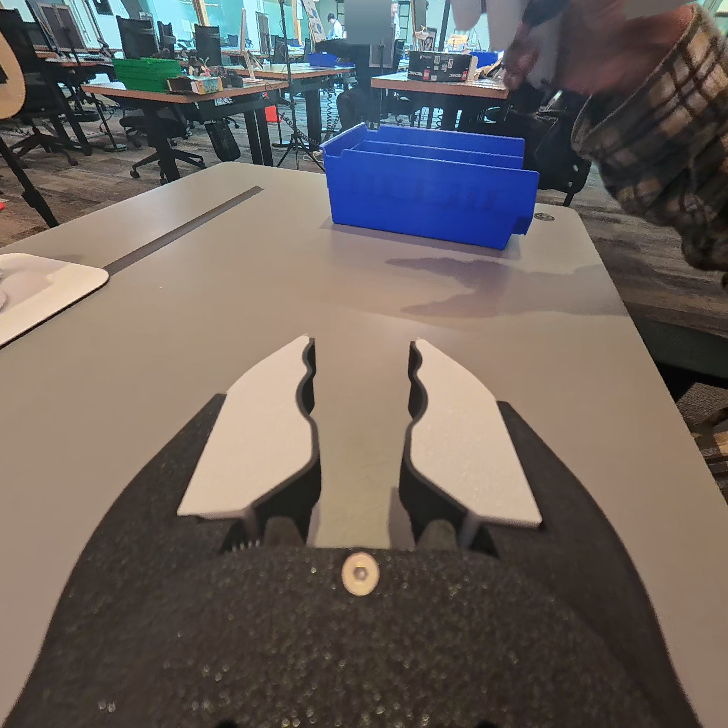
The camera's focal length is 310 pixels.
How do the grey table seen at x=236, y=315 and the spot at x=430, y=282 compare, which is closer to the camera? The grey table seen at x=236, y=315 sits closer.
How do the spot at x=300, y=432 and the plaid sleeve seen at x=650, y=137 compare, which is closer to the camera? The spot at x=300, y=432 sits closer.
How do the spot at x=26, y=115 and the blue bin seen at x=429, y=196 compare, which is closer to the camera? The blue bin seen at x=429, y=196 sits closer.
How do the spot at x=655, y=138 and the spot at x=673, y=231 compare, which is closer to the camera? The spot at x=655, y=138 sits closer.
How do the spot at x=664, y=84 and the spot at x=711, y=8 compare, which is closer to the camera? The spot at x=664, y=84 sits closer.
